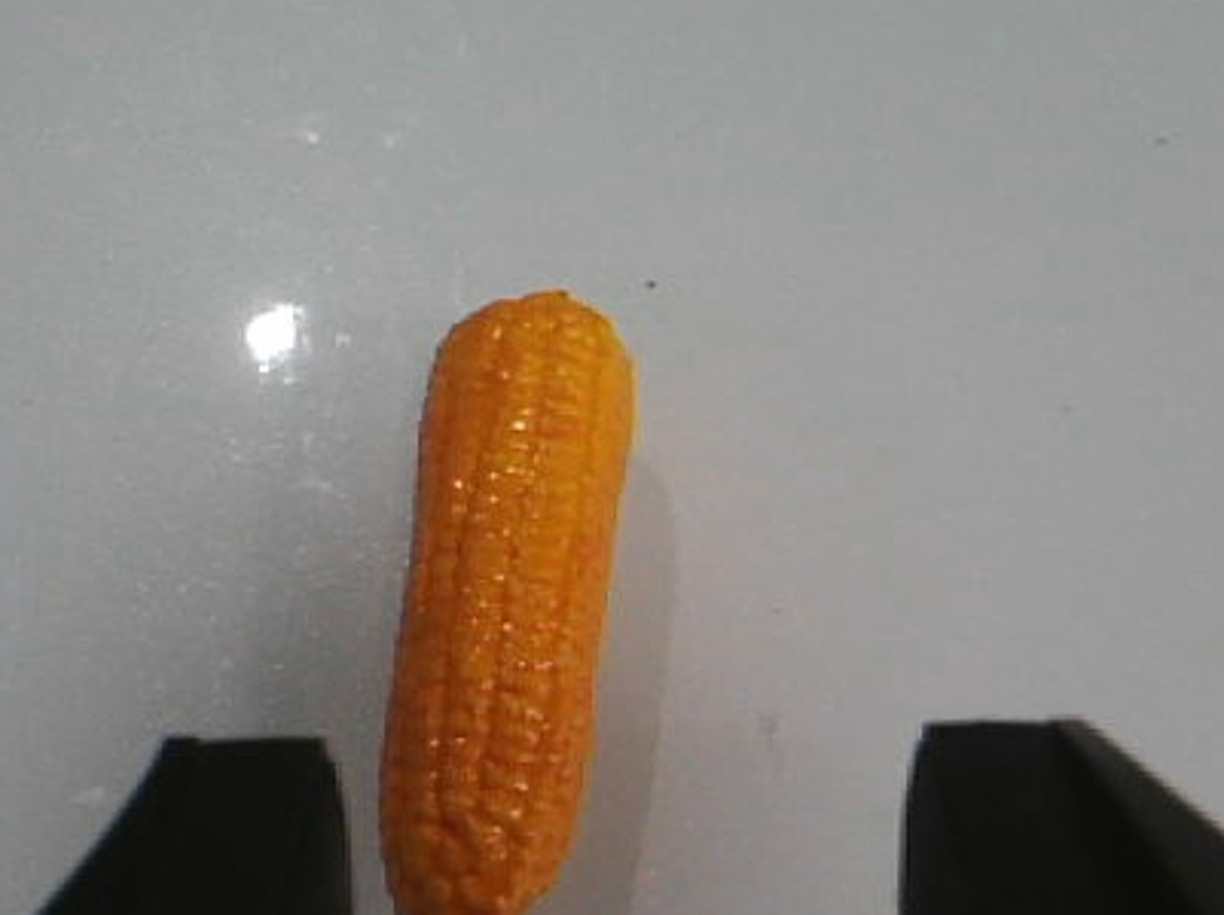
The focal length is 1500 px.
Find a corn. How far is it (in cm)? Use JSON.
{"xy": [529, 401], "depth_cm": 30.0}
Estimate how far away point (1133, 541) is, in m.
0.335
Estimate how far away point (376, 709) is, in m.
0.317
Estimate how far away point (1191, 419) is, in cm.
34.9
